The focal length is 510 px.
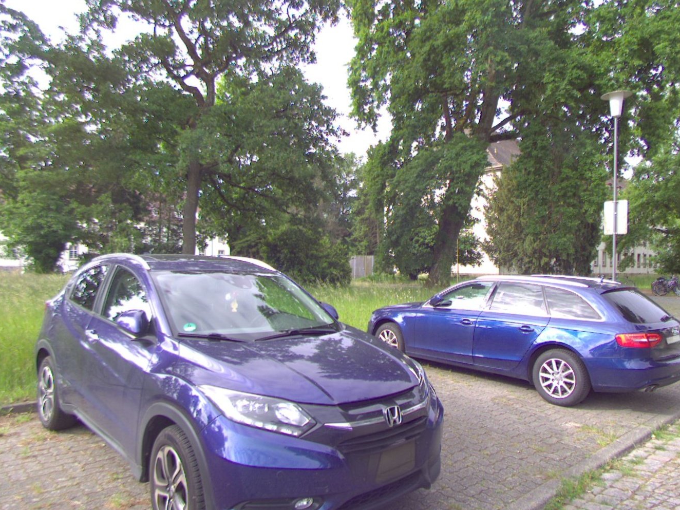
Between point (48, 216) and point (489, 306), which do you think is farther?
point (48, 216)

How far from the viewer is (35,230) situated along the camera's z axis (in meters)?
40.9

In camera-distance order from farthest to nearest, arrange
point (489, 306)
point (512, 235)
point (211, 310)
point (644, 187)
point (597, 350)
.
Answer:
point (644, 187)
point (512, 235)
point (489, 306)
point (597, 350)
point (211, 310)

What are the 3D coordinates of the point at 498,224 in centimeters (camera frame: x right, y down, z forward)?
(1380, -253, 4418)

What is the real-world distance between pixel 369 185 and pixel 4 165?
32.7 metres

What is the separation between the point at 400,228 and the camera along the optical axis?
22996 mm

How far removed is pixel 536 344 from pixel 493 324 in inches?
25.1

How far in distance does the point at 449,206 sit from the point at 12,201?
3996cm

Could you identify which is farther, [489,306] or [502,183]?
[502,183]

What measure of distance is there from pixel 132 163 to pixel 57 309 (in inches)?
742

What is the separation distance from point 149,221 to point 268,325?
44.2 m

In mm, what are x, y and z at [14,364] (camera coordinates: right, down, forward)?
(-3615, 1174, 5694)

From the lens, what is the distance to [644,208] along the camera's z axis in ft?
162

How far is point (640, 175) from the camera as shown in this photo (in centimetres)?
4827

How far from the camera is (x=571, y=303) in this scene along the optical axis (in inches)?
244

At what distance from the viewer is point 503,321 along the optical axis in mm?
6410

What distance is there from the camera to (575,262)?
4518cm

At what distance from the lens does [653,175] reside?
47.5 m

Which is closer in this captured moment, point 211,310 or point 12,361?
point 211,310

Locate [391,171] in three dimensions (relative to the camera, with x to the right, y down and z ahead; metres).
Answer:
(2.91, -4.47, 28.68)

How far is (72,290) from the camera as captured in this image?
15.4 feet

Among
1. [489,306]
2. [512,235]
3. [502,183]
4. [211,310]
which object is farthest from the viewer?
[502,183]

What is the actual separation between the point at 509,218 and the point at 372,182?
51.4 ft
